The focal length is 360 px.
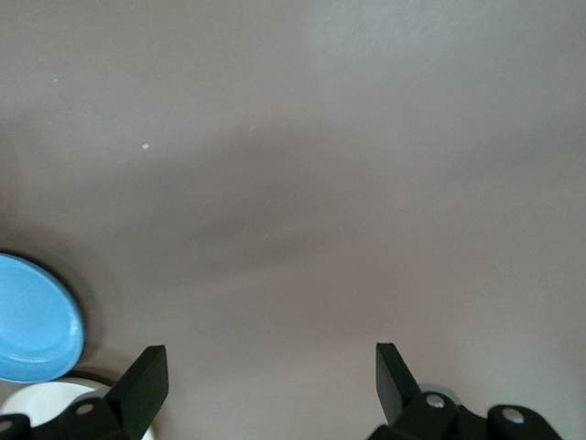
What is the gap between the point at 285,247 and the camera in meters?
0.412

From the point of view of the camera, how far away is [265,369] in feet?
1.581

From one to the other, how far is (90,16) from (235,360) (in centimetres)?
42.8

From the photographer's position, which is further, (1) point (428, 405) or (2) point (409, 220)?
(2) point (409, 220)

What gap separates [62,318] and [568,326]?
0.640m

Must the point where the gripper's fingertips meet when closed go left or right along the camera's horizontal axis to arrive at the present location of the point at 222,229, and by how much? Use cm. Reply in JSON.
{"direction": "left", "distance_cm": 7.4}

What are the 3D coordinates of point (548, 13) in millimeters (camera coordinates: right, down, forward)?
(224, -184, 312)

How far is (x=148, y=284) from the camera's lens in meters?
0.444

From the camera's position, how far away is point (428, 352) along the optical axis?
1.491 ft

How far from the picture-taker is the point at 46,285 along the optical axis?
0.443 meters

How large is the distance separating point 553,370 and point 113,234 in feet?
1.903

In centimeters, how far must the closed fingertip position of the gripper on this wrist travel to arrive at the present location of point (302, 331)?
30.3

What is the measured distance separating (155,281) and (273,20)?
0.325m

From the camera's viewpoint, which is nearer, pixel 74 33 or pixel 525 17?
pixel 525 17

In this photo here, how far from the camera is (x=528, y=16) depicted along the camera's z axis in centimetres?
31.3

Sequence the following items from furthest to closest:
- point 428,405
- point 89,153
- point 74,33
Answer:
point 89,153, point 74,33, point 428,405

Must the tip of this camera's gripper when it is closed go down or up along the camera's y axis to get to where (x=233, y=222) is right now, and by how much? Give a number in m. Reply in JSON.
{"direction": "up", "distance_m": 0.059}

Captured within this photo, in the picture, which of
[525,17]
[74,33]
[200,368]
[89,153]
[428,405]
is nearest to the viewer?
[428,405]

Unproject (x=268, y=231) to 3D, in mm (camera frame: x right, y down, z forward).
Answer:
(-30, 11, 406)

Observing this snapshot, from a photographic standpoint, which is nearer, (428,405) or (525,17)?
(428,405)

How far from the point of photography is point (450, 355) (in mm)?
454

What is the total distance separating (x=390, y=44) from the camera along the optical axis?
12.92 inches

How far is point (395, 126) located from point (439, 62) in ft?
0.228

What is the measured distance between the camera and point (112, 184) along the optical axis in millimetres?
398

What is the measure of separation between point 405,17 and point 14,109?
408 mm

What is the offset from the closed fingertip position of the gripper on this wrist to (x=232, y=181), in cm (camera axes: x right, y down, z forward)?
(-5.8, -10.3, 22.4)

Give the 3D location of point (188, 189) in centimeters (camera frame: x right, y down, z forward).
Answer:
(-11.9, -3.6, 39.4)
